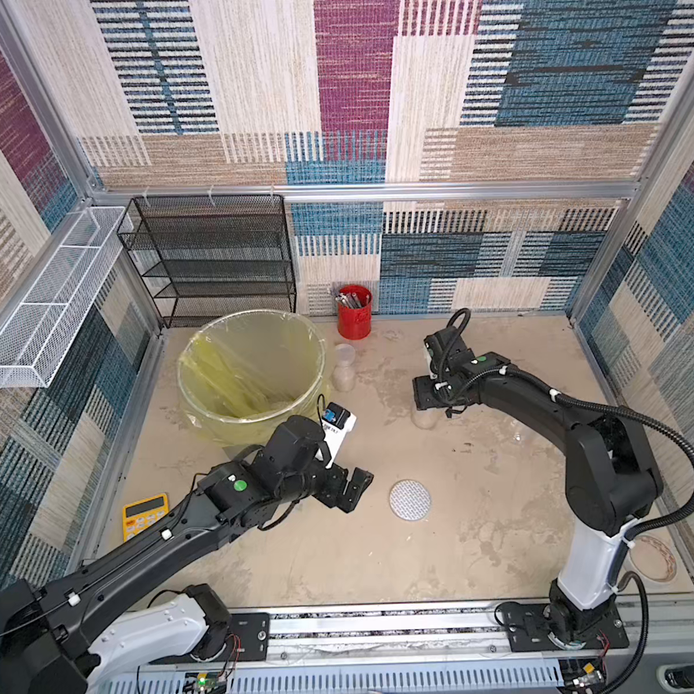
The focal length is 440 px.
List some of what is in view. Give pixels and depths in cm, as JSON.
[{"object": "patterned white jar lid", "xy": [409, 499], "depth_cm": 89.3}, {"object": "red cup with utensils", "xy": [354, 302], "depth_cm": 105.8}, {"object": "small plastic jar with rice", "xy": [343, 377], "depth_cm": 104.2}]
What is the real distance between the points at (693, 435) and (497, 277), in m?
0.565
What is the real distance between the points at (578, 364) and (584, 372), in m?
0.026
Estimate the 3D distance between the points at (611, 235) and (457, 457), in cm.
65.1
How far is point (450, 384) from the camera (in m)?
0.727
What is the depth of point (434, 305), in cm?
125.5
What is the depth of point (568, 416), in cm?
54.7
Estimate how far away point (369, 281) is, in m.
1.187
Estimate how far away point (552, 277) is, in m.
1.182
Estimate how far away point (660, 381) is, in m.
0.945
